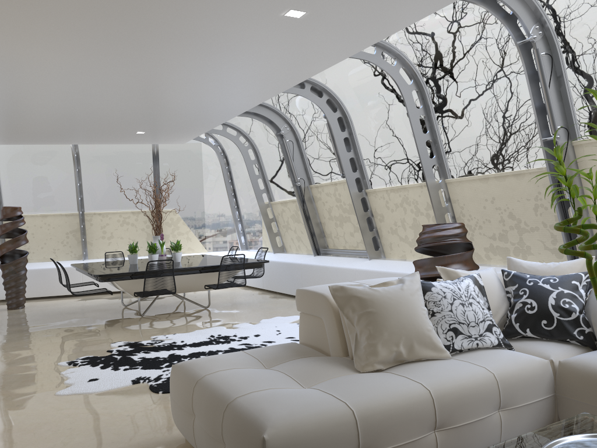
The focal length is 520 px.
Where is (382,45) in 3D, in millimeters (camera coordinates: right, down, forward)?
(917, -1952, 5666)

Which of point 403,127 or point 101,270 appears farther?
point 101,270

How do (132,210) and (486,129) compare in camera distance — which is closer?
(486,129)

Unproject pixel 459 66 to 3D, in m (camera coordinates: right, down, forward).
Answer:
(1.68, -1.64, 5.40)

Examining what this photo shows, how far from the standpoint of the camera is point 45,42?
14.2 feet

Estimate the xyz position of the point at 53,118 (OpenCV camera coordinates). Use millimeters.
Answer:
(-3401, -1460, 7172)

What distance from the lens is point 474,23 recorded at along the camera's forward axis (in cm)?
488

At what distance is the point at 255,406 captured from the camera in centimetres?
235

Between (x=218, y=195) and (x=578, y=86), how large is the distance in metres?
8.20

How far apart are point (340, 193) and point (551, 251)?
11.3 ft

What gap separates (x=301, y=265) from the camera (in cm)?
867

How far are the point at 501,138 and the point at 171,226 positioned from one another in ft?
25.6

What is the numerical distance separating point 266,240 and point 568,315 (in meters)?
7.97

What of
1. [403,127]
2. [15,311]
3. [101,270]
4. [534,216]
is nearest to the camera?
[534,216]

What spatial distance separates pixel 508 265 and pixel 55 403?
364 cm

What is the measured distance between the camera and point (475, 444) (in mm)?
2631

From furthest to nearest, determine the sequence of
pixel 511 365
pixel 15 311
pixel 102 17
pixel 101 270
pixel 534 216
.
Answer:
pixel 15 311 → pixel 101 270 → pixel 534 216 → pixel 102 17 → pixel 511 365

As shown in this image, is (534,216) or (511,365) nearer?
(511,365)

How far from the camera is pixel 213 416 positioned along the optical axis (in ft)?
8.37

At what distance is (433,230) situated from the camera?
16.6ft

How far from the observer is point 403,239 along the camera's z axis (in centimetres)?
705

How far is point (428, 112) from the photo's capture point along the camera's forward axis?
5.99m

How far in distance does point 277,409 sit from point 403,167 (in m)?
4.88
